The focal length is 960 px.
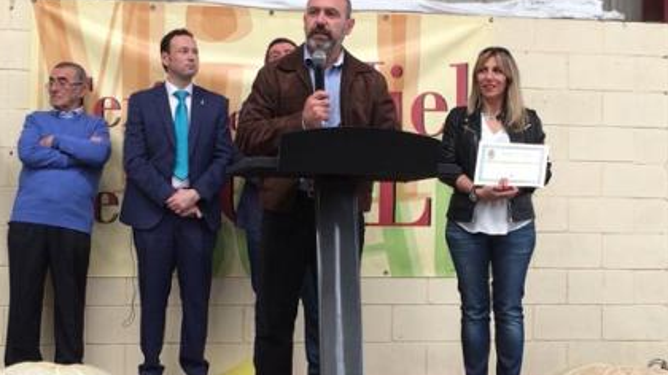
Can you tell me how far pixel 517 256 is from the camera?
4.19 meters

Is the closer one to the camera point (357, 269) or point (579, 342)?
point (357, 269)

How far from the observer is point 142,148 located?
4.79 metres

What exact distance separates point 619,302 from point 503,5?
1876 millimetres

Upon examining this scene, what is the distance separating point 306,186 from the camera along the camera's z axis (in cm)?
312

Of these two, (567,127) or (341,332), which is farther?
(567,127)

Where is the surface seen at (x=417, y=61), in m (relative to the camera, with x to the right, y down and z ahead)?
(0.47, -0.72, 5.42)

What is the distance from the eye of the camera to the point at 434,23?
5.46m

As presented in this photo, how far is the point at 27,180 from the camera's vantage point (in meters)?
4.79

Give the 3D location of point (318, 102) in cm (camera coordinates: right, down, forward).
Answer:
(-4, -24, 268)

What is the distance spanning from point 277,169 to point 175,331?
2.82 meters

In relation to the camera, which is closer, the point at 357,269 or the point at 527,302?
the point at 357,269

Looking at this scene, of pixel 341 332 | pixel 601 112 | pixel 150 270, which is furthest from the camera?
pixel 601 112

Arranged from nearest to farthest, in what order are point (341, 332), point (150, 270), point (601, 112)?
point (341, 332) < point (150, 270) < point (601, 112)

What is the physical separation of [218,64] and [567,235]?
7.30ft

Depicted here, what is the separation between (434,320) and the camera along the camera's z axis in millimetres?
5411

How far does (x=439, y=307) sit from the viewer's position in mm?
5420

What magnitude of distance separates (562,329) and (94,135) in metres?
2.84

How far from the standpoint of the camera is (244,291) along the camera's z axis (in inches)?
206

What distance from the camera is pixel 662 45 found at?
223 inches

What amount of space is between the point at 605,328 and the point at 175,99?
2.79m

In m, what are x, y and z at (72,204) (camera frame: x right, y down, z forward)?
(-1.31, 0.08, 4.76)

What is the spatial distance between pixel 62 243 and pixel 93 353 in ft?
2.35
